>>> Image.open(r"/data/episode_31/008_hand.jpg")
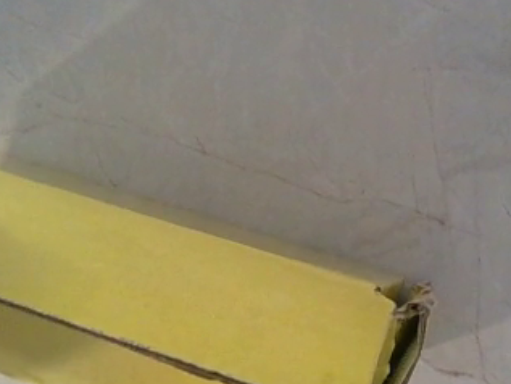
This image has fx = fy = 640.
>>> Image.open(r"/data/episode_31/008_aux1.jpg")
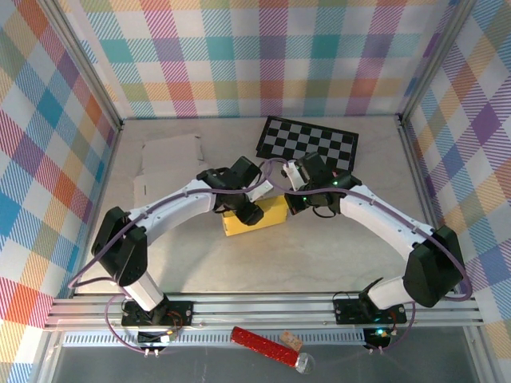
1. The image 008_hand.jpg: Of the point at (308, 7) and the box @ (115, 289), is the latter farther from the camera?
no
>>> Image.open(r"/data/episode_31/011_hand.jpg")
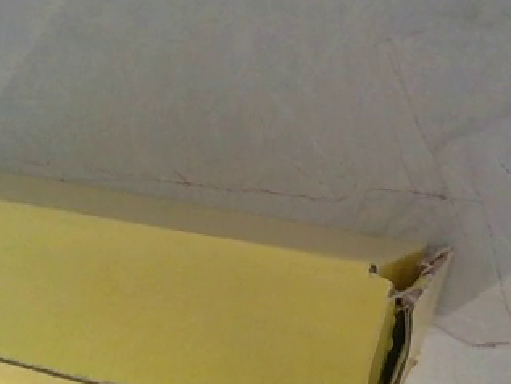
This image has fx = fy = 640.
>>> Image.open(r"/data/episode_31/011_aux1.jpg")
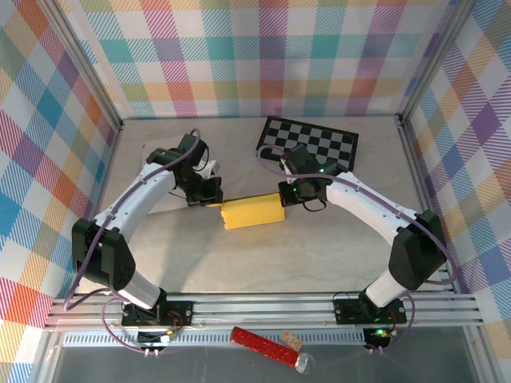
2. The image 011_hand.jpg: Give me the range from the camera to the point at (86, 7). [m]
Somewhere near 0.260 m.
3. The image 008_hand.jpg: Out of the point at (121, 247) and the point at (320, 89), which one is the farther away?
The point at (320, 89) is further away.
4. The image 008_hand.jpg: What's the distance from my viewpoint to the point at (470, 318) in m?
Maybe 0.216 m.
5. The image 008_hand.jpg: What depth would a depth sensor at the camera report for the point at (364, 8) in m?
Its depth is about 0.242 m.
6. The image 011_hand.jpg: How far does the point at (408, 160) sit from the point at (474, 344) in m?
That's roughly 0.068 m.
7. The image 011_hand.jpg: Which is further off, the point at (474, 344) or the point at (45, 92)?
The farther one is the point at (45, 92).
